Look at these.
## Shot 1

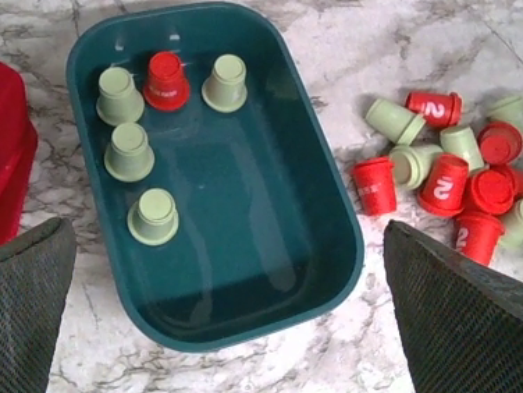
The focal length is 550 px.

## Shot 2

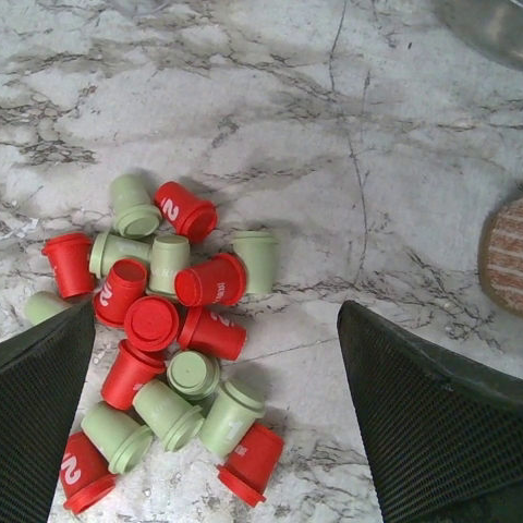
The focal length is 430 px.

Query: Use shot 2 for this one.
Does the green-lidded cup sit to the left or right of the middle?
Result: left
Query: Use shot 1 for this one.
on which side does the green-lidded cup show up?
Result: right
